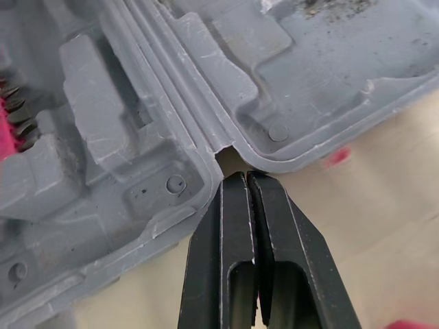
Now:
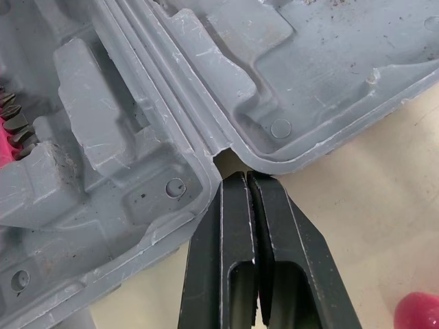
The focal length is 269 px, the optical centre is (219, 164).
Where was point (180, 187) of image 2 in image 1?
[180, 184]
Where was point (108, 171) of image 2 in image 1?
[110, 165]
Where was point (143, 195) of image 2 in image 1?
[143, 191]
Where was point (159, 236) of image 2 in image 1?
[160, 230]
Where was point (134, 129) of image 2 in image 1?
[136, 126]
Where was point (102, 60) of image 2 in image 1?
[107, 57]
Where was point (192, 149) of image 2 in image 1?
[194, 145]
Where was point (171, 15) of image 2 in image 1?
[177, 17]
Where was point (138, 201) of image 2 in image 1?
[139, 197]
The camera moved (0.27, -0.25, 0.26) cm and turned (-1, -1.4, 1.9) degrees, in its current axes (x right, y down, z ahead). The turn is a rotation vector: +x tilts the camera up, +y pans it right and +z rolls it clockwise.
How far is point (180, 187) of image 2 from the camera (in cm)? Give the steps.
Match in image 1: (180, 184)
Lens distortion: small
Without the rotation = (180, 184) rotated by (1, 1.4, -1.9) degrees = (187, 180)
Disparity in x = 187 - 180 = 7 px, too small to triangulate
Estimated depth ≈ 10.6 cm
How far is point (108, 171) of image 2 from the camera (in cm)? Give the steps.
Match in image 1: (110, 165)
Lens distortion: small
Without the rotation = (110, 165) rotated by (1, 1.4, -1.9) degrees = (118, 164)
Disparity in x = 118 - 108 = 10 px
Pixels from centre = 118 - 219 = -101 px
Depth = (focal length * move right - pixels from centre * move ahead) / disparity = (269 * 0.27 - (-101) * 0.26) / 10 = (72.63 - (-26.26)) / 10 = 98.89 / 10 = 9.9 cm
